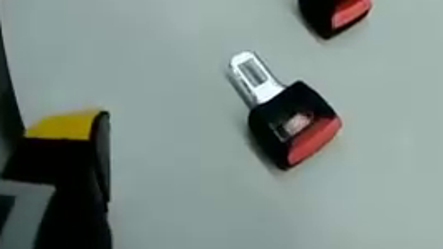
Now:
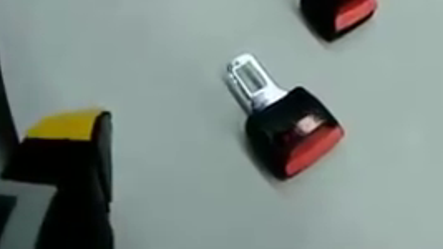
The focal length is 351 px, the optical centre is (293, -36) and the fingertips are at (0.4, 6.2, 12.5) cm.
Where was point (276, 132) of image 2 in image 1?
[278, 124]
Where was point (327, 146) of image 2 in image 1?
[327, 137]
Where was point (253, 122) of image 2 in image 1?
[255, 115]
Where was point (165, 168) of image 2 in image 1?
[170, 161]
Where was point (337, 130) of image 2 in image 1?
[336, 121]
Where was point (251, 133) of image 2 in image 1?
[253, 126]
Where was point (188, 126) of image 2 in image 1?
[192, 121]
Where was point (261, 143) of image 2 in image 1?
[263, 135]
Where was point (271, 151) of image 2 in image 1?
[273, 142]
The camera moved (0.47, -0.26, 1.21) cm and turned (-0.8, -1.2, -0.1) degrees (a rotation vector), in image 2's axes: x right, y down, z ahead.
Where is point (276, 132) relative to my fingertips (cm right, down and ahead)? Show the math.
Match in image 1: (278, 124)
Lens distortion: too large to triangulate
Depth by eye ≈ 18.9 cm
Right of the camera ≈ -1.0 cm
Down from the camera ≈ 9.8 cm
From the fingertips = (right, down, depth) - fingertips = (-1.0, 9.8, 18.9) - (0.4, 6.2, 12.5) = (-1.4, 3.6, 6.4) cm
Between the fingers? no
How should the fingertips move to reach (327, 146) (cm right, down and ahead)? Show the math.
Match in image 1: (327, 137)
Lens distortion: too large to triangulate
Depth by eye ≈ 19.5 cm
Right of the camera ≈ 2.1 cm
Down from the camera ≈ 11.2 cm
From the fingertips = (right, down, depth) - fingertips = (2.1, 11.2, 19.5) - (0.4, 6.2, 12.5) = (1.7, 5.0, 7.0) cm
Between the fingers? no
